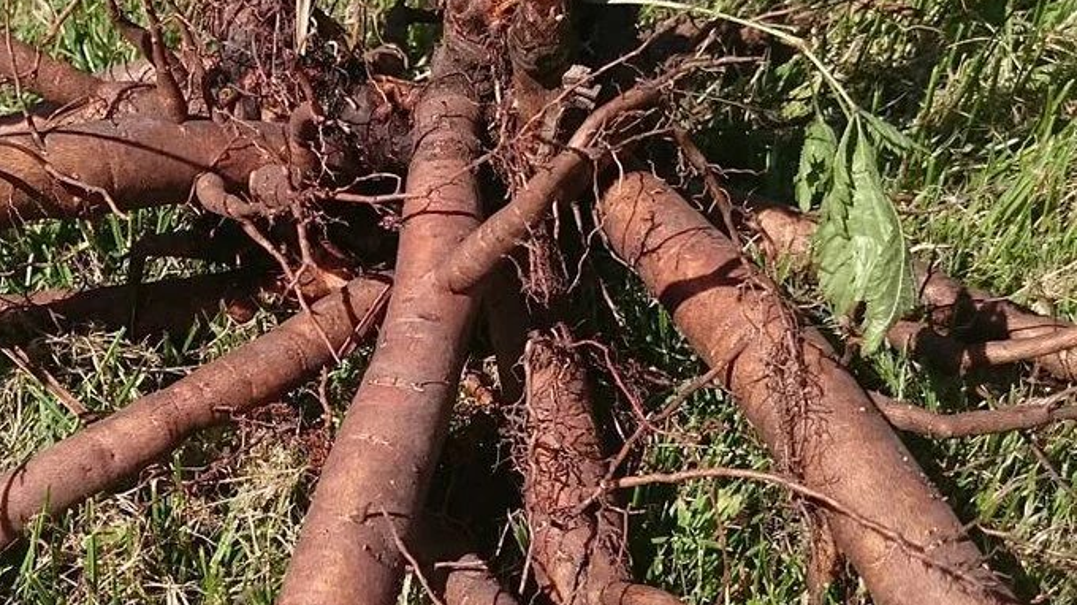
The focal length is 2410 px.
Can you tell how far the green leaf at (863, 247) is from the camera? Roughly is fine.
90 cm

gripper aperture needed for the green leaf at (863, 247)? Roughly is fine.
4 cm

